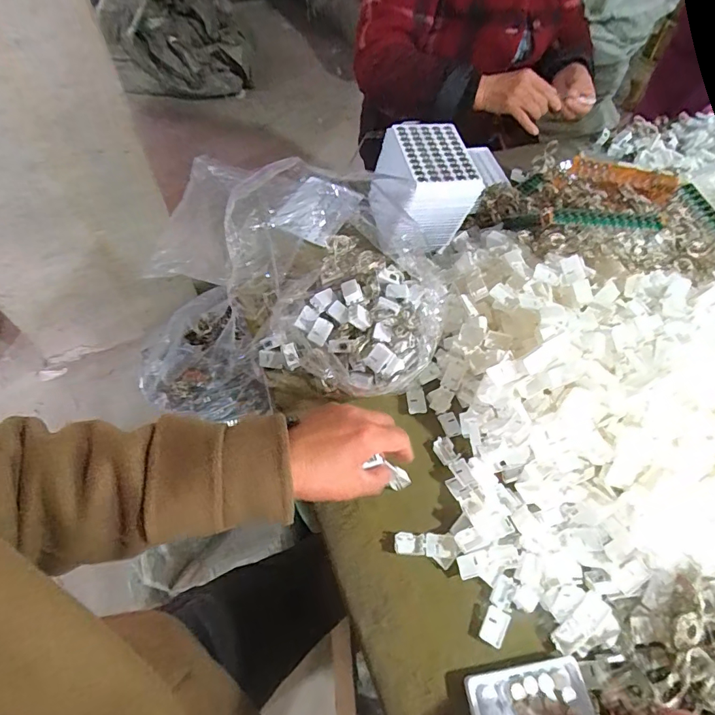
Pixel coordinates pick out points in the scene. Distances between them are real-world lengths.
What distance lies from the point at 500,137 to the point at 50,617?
3.523 ft

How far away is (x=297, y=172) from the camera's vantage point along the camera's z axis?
0.411 meters

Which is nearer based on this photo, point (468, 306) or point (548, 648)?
point (548, 648)

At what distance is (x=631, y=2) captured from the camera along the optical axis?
1644 mm

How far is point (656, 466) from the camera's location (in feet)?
1.238

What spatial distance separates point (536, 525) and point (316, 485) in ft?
0.707

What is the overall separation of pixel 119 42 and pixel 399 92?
1130 millimetres

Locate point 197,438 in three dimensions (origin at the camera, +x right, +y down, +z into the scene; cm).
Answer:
(-12.0, 6.1, 32.9)

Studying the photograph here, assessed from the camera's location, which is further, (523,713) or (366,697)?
(366,697)

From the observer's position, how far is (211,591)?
20.69 inches

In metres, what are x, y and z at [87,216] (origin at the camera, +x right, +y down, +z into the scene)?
(-0.556, -0.290, 0.904)

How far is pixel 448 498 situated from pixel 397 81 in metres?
0.736

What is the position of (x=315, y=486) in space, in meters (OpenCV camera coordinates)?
(-0.033, 0.102, 0.346)

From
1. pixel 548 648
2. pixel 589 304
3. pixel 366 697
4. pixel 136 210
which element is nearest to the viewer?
pixel 548 648

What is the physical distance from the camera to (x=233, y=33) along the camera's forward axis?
172.7 cm

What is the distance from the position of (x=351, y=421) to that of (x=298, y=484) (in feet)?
0.214

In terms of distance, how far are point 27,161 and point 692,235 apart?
3.314ft

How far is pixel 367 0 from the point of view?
0.717 metres

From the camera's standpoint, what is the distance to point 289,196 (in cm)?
43.3

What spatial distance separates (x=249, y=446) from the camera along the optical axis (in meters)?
0.328

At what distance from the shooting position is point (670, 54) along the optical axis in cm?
112.3

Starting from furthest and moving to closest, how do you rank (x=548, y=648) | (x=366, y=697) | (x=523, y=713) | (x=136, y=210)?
1. (x=136, y=210)
2. (x=366, y=697)
3. (x=548, y=648)
4. (x=523, y=713)

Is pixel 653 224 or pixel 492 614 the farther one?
pixel 653 224
